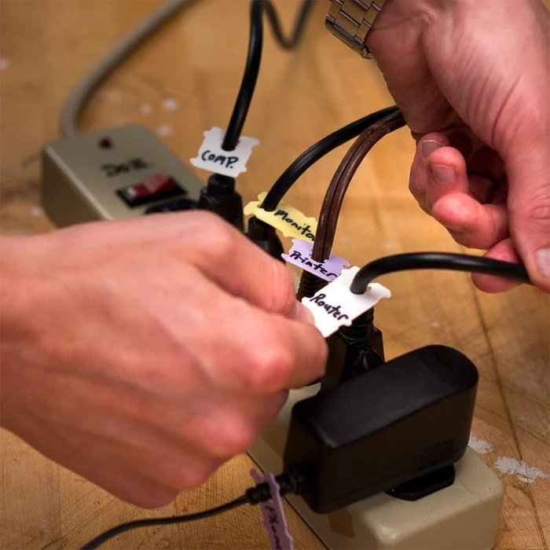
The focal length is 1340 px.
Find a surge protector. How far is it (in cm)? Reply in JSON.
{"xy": [114, 177], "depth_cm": 59.2}
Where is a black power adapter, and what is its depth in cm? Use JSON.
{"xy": [384, 430], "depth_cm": 39.7}
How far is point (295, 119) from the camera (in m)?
0.669
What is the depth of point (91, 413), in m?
0.375
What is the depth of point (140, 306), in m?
0.366
